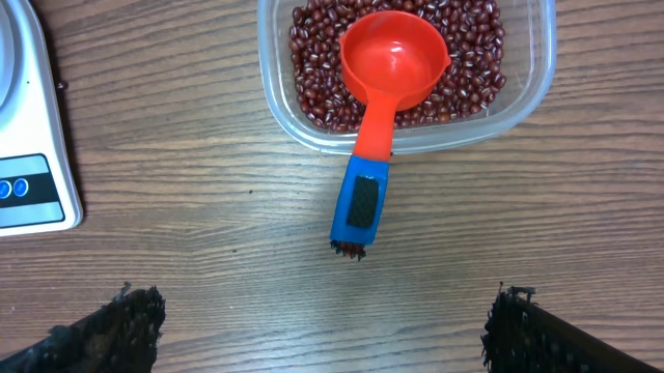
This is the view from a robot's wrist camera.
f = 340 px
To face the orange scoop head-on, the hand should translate 44 mm to the right and 56 mm up.
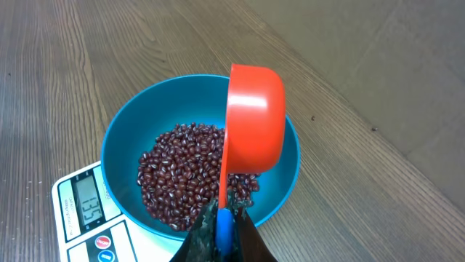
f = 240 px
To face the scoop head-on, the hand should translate 11 mm to the right and 37 mm up.
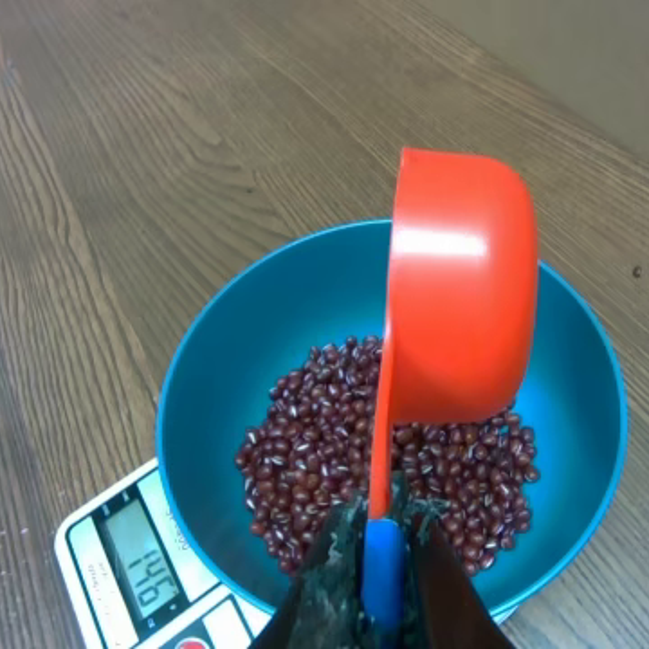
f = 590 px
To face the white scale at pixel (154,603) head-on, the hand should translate 107 mm to the left and 144 mm down.
